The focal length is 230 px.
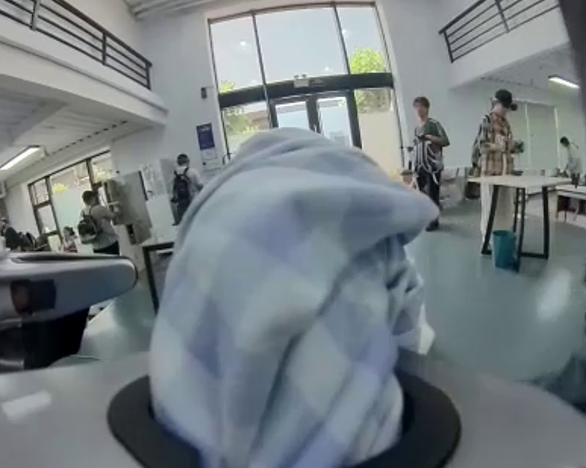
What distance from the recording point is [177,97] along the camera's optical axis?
134.34 inches

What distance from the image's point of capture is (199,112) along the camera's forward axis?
3.508 m

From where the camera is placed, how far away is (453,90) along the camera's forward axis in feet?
11.250

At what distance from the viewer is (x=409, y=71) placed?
339.1 cm

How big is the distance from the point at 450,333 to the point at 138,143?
506.5 centimetres

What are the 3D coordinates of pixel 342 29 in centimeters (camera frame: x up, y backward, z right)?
(390.1, -341.4, 98.6)

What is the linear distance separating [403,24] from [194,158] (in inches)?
183.75

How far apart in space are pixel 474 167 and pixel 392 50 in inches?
115.13

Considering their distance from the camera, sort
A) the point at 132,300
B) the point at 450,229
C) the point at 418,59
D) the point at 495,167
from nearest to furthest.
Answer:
the point at 495,167 < the point at 132,300 < the point at 450,229 < the point at 418,59

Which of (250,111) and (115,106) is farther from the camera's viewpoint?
(250,111)

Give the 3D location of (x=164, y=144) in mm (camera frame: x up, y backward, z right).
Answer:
(1607, -3613, -2324)

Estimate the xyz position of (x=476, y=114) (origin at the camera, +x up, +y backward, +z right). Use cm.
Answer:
(235.8, -354.1, 369.7)

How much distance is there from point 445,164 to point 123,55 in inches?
231.26

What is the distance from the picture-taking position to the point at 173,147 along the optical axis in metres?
3.633

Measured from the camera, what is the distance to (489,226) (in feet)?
5.568

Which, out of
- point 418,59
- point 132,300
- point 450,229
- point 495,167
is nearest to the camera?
point 495,167

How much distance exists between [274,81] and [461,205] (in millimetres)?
4052

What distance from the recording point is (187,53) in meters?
3.204

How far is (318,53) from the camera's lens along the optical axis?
356.1 cm

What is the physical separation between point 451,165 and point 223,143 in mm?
4316

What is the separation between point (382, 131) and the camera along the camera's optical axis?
3971mm

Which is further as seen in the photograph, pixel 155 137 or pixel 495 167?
pixel 155 137

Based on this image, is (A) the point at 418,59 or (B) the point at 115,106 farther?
(A) the point at 418,59
